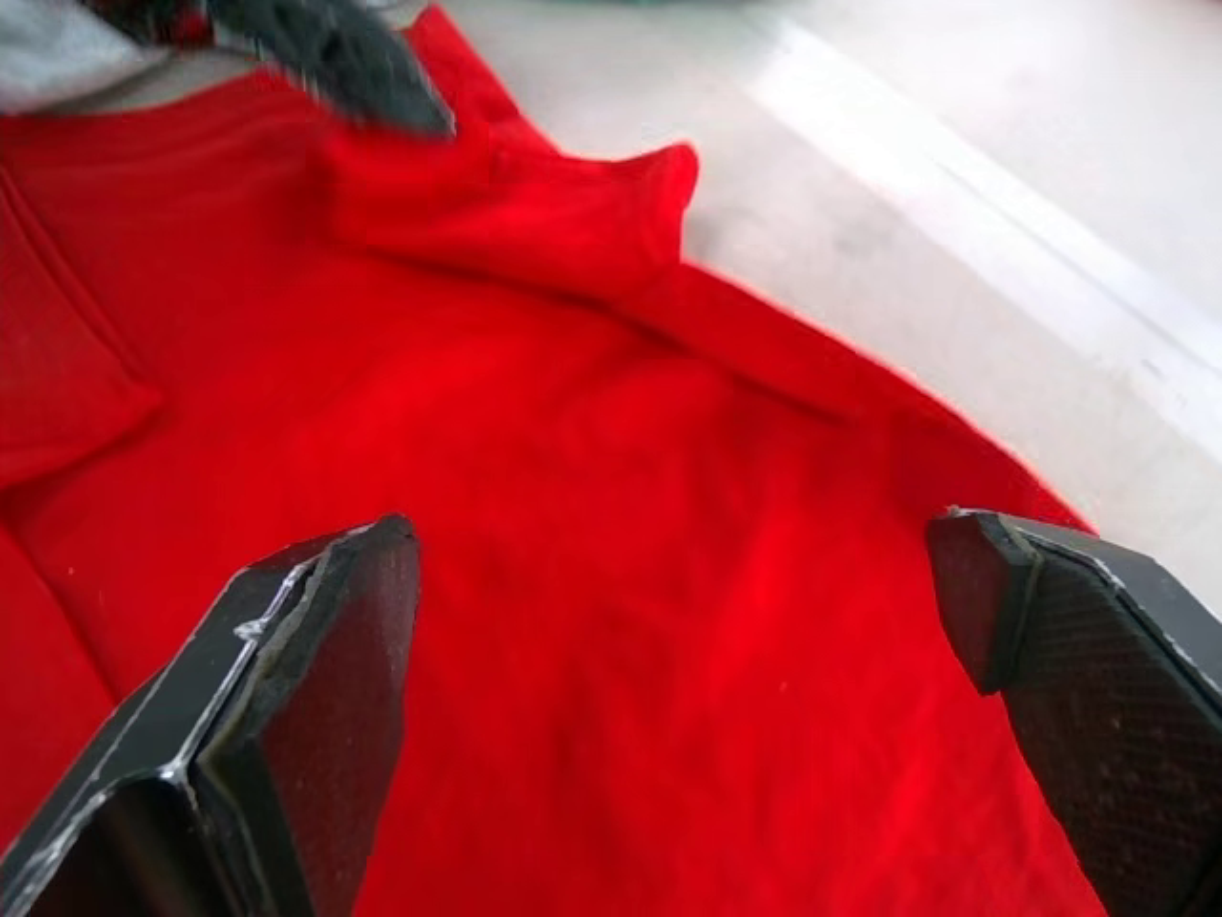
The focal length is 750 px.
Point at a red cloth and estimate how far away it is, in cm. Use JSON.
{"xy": [690, 696], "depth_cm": 15.5}
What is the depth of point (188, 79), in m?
0.238
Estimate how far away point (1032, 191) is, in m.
0.245
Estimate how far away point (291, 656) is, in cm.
6.3
